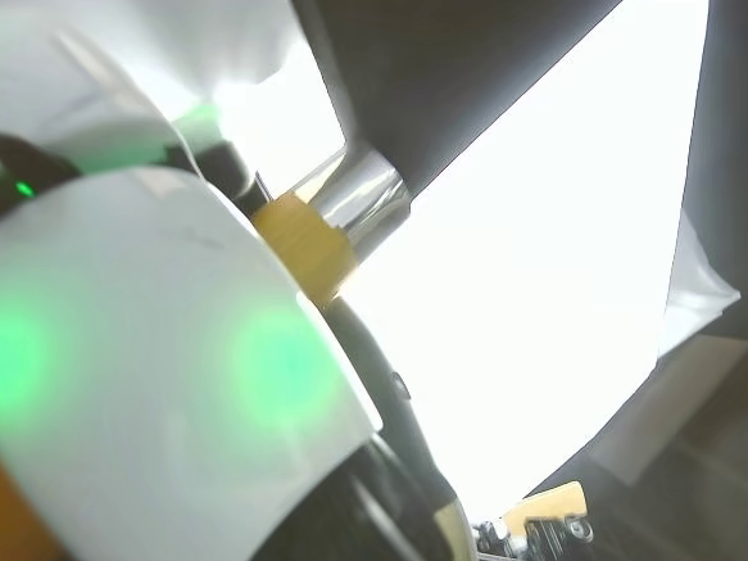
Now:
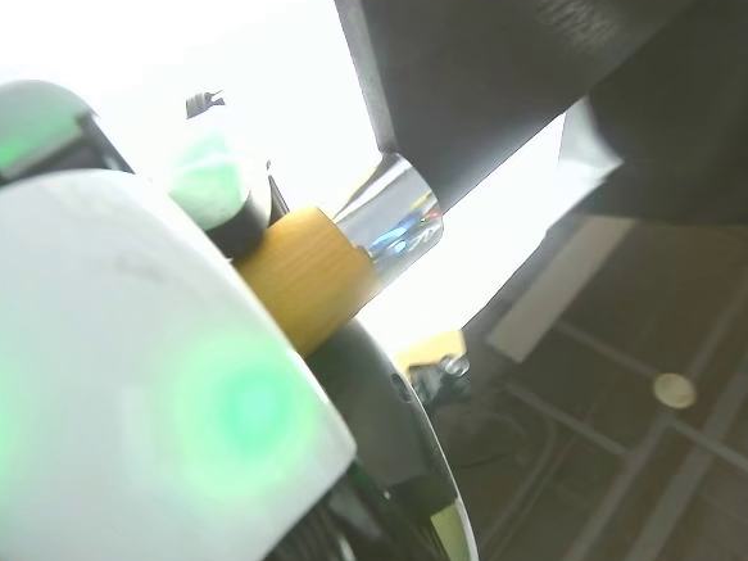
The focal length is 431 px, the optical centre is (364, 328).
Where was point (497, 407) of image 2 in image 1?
[603, 535]
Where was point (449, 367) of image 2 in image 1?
[574, 528]
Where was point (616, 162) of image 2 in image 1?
[732, 296]
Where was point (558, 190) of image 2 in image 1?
[672, 322]
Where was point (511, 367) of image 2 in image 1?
[619, 489]
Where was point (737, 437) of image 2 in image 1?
out of view
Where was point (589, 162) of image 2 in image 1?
[705, 295]
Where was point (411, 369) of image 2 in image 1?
[528, 522]
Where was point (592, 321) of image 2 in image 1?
[717, 443]
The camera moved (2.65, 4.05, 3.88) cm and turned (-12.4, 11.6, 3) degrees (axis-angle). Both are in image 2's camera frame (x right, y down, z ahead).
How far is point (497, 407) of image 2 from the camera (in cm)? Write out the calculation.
In image 1: (603, 535)
Lens distortion: too large to triangulate
Estimated depth ≈ 223.4 cm
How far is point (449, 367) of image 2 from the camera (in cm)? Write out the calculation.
In image 1: (574, 528)
Lens distortion: too large to triangulate
Estimated depth ≈ 30.9 cm
